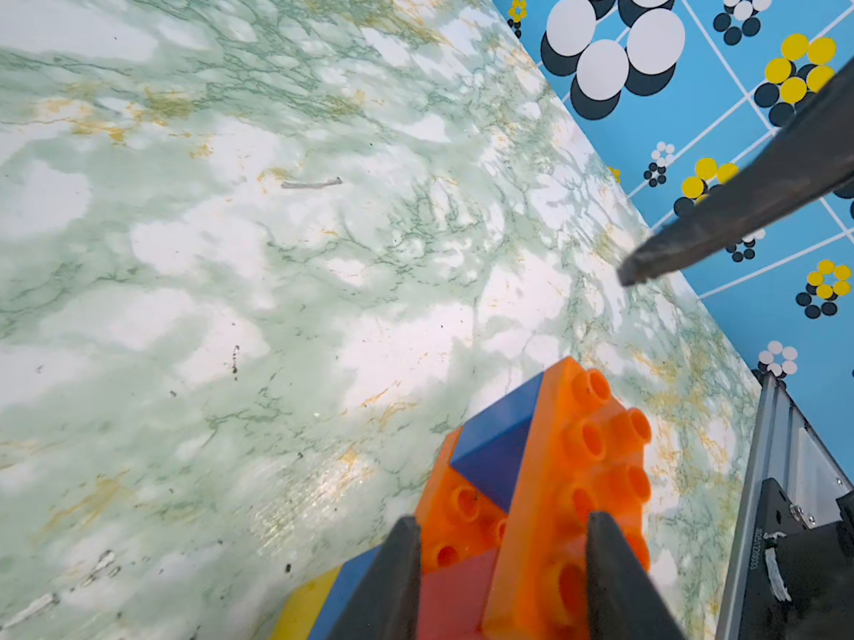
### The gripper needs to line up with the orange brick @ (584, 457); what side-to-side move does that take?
right by 2.0 centimetres

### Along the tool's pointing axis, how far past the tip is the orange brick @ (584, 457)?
1.6 centimetres

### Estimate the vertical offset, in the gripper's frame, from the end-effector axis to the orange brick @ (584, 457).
up by 0.4 centimetres

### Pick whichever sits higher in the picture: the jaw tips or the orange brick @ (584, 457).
the orange brick @ (584, 457)

